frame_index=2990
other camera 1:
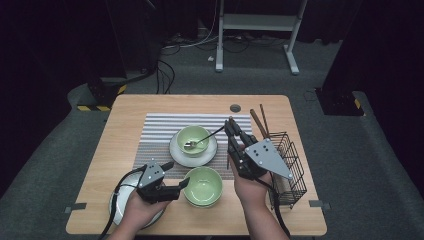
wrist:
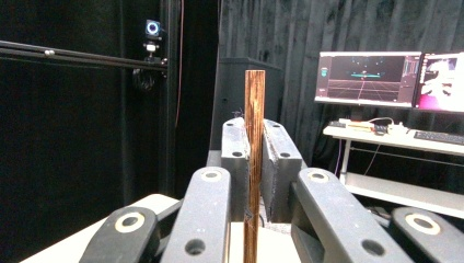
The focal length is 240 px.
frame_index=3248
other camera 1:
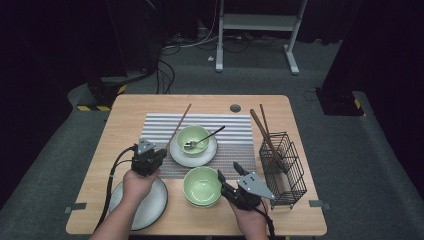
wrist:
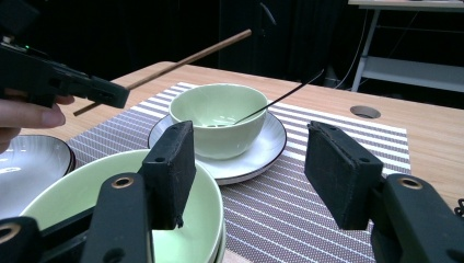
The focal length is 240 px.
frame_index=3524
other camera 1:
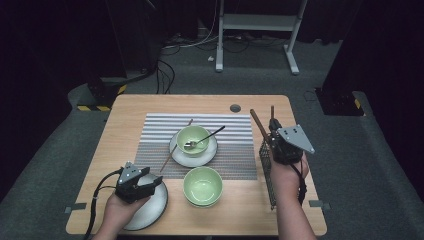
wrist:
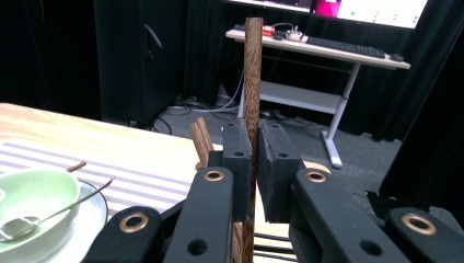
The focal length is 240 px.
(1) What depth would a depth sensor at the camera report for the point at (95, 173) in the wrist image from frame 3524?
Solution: 0.41m
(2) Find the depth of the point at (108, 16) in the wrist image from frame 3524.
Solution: 1.29m
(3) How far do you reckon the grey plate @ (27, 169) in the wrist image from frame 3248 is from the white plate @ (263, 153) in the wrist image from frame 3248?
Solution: 0.29m
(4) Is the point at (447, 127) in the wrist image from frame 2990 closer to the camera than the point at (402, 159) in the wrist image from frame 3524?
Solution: no
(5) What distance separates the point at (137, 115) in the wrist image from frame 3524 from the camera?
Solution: 1.61m
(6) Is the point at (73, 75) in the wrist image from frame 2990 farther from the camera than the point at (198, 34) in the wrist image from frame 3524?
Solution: no
